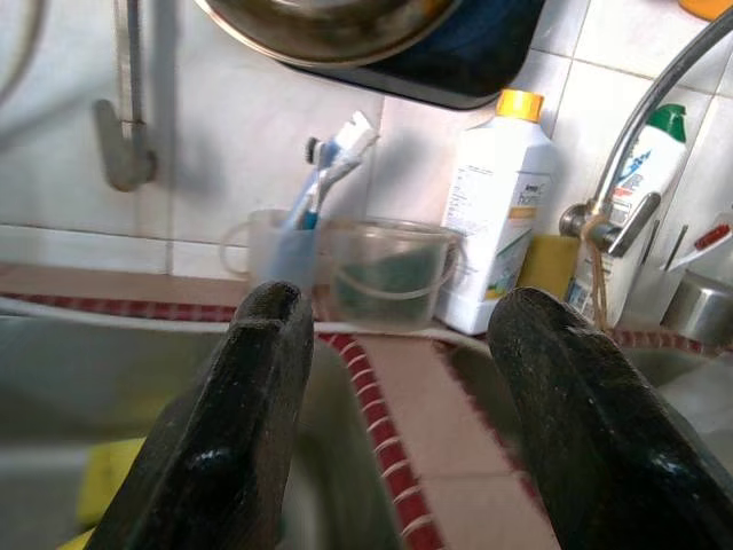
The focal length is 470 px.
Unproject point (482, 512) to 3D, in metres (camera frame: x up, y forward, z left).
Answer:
(-0.132, 0.251, -0.061)

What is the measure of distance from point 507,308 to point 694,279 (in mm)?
590

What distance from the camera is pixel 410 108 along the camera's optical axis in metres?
0.459

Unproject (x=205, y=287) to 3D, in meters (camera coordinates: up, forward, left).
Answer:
(-0.015, 0.453, 0.162)

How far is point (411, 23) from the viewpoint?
1.206ft

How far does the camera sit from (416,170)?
48.3cm

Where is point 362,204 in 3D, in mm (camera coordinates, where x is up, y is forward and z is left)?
(69, 483, 9)

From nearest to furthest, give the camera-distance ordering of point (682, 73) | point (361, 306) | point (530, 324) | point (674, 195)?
1. point (530, 324)
2. point (361, 306)
3. point (682, 73)
4. point (674, 195)

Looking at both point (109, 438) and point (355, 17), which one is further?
point (109, 438)

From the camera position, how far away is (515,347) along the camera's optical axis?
95mm

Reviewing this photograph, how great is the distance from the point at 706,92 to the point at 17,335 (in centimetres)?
73.1

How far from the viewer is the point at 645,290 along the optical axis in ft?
1.756

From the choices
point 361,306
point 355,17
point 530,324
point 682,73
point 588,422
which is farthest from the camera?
point 682,73

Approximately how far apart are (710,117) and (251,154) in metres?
0.527

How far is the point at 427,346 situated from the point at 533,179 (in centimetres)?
17.7

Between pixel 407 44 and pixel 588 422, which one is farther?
pixel 407 44

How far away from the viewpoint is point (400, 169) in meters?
0.479

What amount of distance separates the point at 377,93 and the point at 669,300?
0.422 metres

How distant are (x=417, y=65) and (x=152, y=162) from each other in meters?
0.251

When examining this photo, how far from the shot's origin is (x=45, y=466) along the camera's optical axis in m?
0.390

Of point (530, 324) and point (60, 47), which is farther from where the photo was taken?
point (60, 47)

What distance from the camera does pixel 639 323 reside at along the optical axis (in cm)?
55.1

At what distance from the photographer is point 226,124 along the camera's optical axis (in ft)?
1.394
